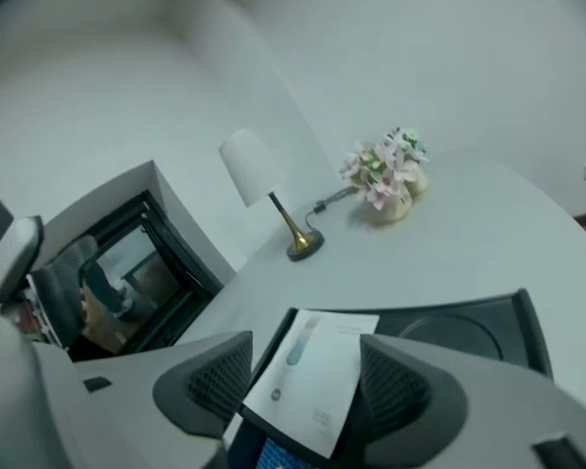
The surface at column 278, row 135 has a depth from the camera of 94.2 cm.
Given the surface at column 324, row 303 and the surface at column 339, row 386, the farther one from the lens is the surface at column 324, row 303.
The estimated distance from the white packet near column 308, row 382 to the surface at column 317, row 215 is 72.4 cm.
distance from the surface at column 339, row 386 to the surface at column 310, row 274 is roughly 32.1 cm
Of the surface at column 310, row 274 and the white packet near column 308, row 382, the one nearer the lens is the white packet near column 308, row 382.
